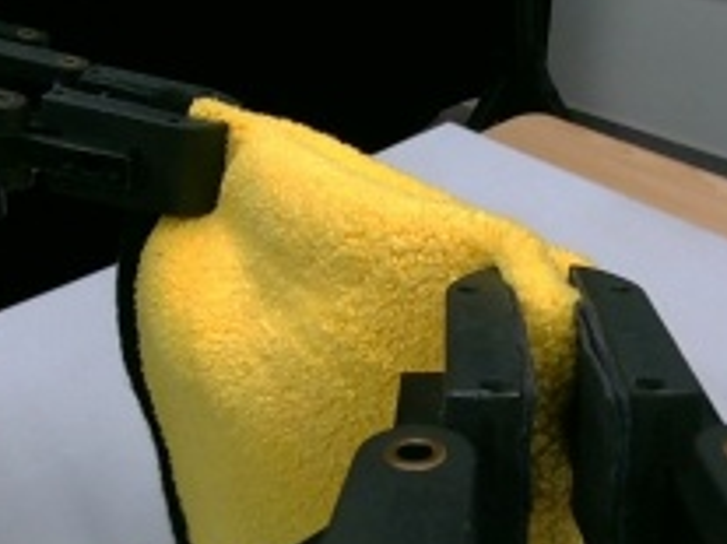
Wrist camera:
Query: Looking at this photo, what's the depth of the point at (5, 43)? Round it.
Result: 21 cm
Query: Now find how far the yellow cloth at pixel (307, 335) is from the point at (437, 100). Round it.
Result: 153 cm
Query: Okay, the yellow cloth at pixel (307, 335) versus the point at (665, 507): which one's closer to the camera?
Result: the point at (665, 507)
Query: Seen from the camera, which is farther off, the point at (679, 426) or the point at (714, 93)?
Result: the point at (714, 93)
